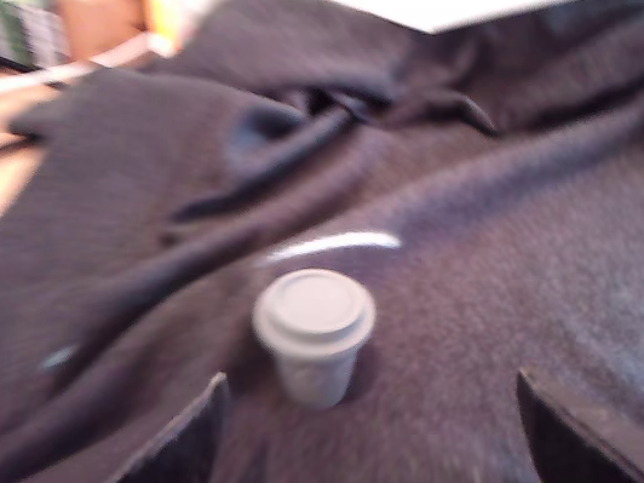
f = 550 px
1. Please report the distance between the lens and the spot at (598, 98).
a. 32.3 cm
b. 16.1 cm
a. 32.3 cm
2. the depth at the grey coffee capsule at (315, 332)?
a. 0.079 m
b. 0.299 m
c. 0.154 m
c. 0.154 m
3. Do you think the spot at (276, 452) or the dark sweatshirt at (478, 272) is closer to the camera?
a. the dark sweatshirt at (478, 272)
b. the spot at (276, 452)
b. the spot at (276, 452)
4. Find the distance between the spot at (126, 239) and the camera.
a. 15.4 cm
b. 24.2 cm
b. 24.2 cm
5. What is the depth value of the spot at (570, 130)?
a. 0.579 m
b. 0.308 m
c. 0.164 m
b. 0.308 m
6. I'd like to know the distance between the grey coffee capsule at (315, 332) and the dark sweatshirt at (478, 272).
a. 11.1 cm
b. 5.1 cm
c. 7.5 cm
a. 11.1 cm
